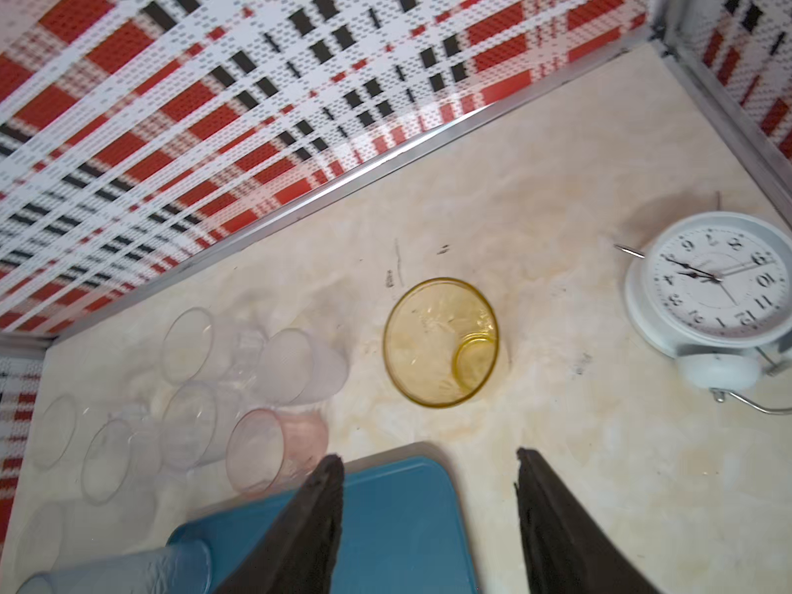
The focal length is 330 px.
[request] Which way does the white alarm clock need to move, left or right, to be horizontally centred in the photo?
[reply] left
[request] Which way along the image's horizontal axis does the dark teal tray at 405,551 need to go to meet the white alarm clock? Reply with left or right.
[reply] right
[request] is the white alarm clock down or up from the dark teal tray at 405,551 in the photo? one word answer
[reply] up
